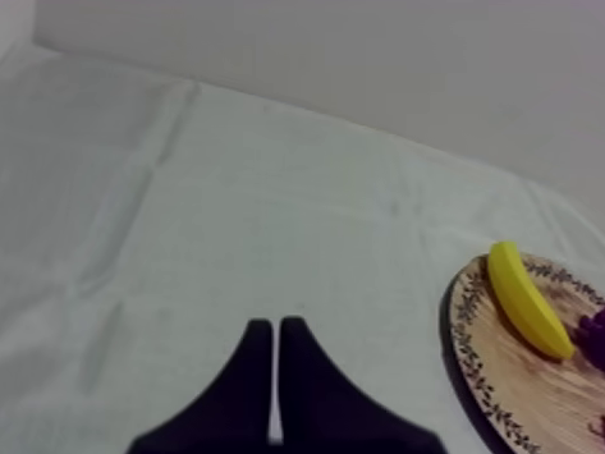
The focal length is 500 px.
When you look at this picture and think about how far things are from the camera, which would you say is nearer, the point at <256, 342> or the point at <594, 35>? The point at <256, 342>.
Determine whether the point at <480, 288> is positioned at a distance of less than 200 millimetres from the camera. No.
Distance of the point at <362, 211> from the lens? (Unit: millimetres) 527 millimetres.
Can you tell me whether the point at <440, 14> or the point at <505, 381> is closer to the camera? The point at <505, 381>.
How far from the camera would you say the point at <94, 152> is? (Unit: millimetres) 461 millimetres.
